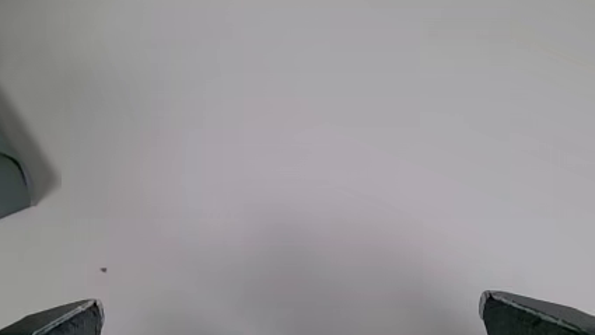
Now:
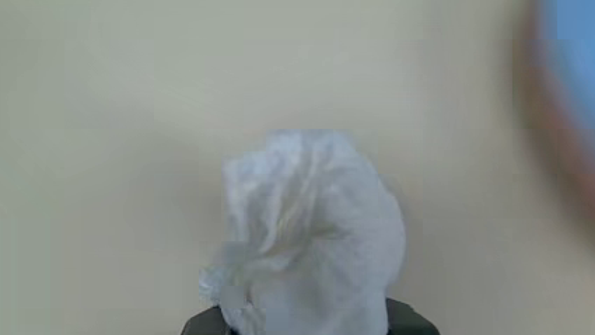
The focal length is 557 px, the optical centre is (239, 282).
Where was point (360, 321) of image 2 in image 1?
moved
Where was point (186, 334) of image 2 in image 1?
on the gripper
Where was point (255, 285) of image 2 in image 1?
out of view
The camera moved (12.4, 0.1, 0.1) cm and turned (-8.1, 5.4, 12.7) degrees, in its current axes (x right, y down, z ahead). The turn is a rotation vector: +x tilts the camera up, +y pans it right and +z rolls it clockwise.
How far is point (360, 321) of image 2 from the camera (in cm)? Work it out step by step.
Same point in image 1: it moved, so can't triangulate
Depth: about 7.1 cm
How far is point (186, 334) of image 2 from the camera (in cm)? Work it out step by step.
Same point in image 1: it moves with the camera, so can't triangulate
Depth: about 7.6 cm
